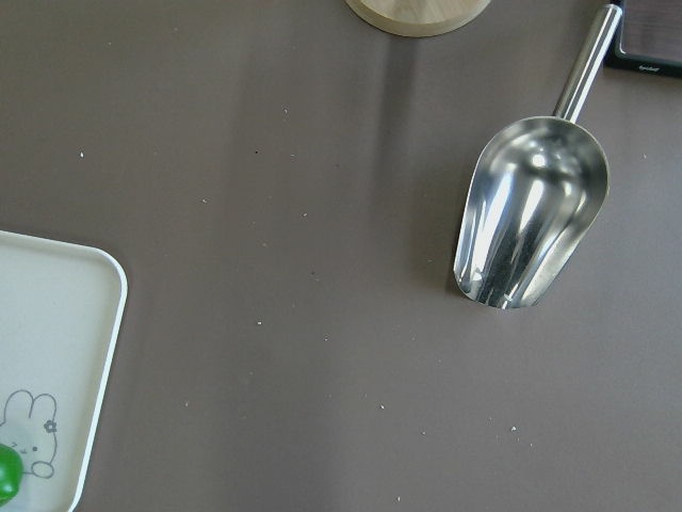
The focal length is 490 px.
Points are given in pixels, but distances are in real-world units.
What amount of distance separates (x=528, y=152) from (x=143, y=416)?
35.7 cm

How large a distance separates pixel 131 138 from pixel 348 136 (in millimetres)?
186

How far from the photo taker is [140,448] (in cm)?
38.8

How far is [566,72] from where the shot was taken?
41.8 cm

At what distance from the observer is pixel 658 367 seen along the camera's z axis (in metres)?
0.39

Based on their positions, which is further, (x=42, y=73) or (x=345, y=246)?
(x=42, y=73)

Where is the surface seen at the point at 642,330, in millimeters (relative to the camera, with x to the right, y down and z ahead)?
(237, 60, 390)

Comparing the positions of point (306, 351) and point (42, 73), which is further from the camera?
point (42, 73)

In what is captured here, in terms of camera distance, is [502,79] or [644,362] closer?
[644,362]

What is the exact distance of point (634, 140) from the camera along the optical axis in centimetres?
40.9

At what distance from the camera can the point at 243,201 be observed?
1.349 ft

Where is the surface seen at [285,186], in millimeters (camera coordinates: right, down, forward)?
(-48, -57, 412)

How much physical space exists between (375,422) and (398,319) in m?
0.08

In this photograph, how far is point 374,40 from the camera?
426 mm

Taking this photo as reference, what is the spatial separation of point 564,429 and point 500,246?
152mm

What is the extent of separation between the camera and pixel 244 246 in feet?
1.33

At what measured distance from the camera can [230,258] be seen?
0.41 m

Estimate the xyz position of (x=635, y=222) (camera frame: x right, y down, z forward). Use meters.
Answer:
(0.239, -0.026, 0.401)

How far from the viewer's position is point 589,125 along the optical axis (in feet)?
1.35

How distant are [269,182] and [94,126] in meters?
0.16

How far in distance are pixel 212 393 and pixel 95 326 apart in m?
0.11
